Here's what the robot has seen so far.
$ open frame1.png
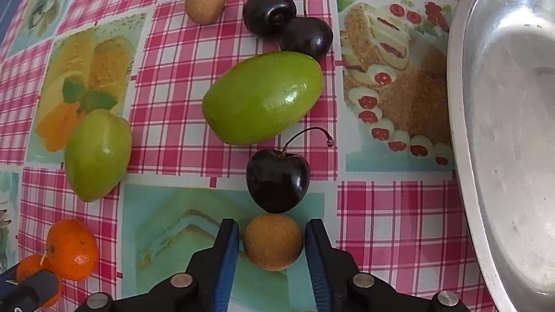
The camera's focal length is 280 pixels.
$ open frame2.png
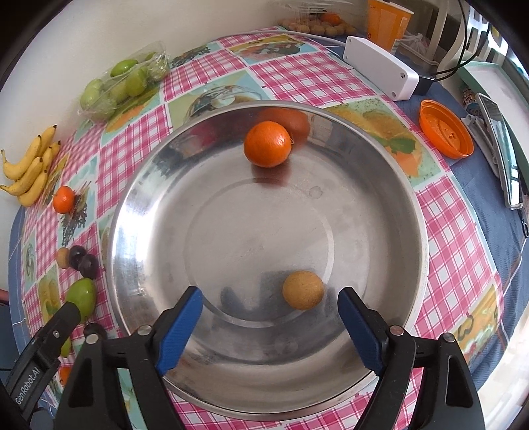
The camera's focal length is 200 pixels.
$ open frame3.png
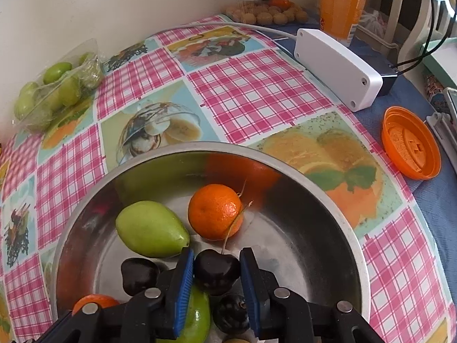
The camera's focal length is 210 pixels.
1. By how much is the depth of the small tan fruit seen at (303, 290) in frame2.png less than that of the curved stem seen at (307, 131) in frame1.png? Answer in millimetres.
21
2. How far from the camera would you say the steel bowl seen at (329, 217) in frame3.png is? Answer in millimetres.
114
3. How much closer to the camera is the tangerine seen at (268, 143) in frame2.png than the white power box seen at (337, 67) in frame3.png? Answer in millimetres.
28
